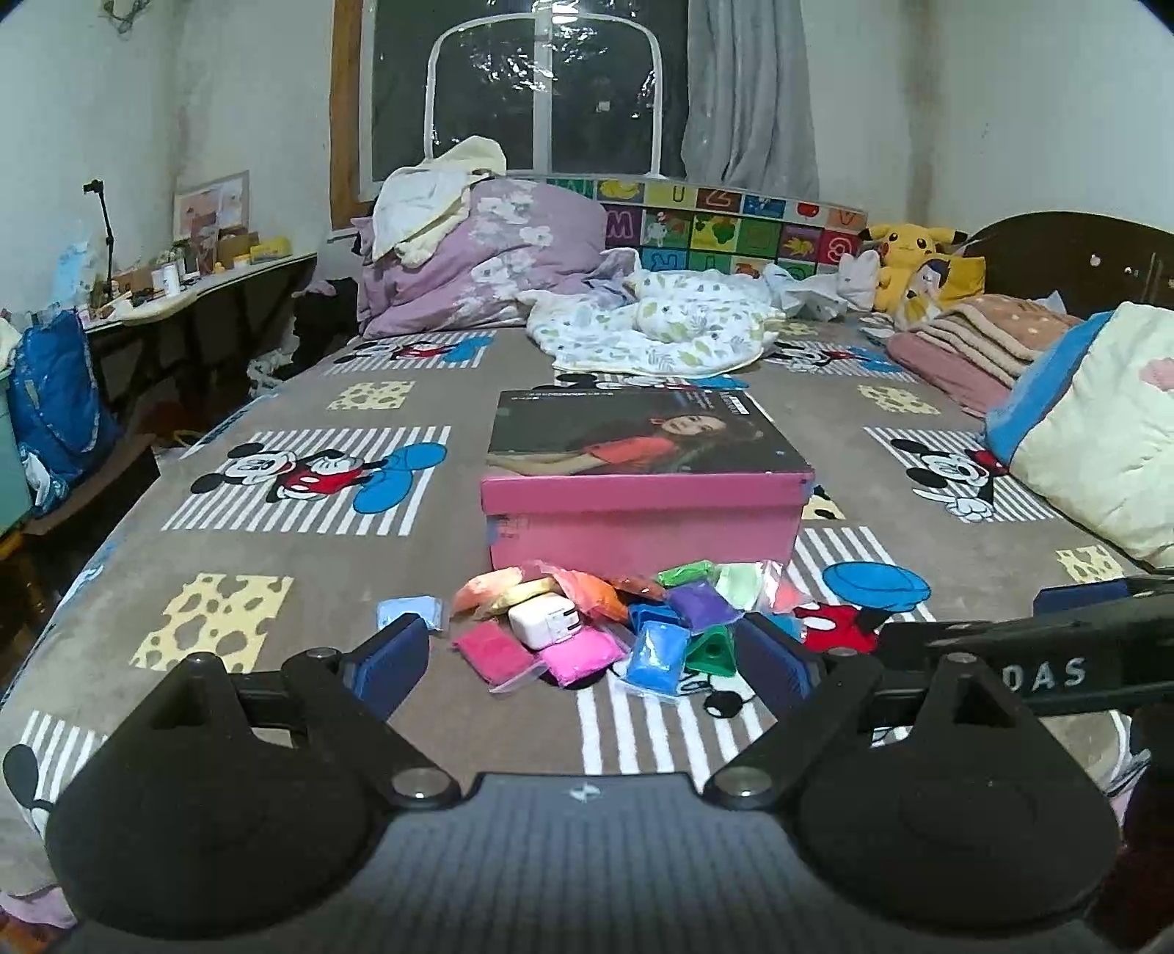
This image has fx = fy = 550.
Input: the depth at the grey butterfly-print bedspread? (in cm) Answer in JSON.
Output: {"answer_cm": null}
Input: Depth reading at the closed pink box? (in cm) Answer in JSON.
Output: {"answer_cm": 44.2}
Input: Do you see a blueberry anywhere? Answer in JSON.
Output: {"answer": false}
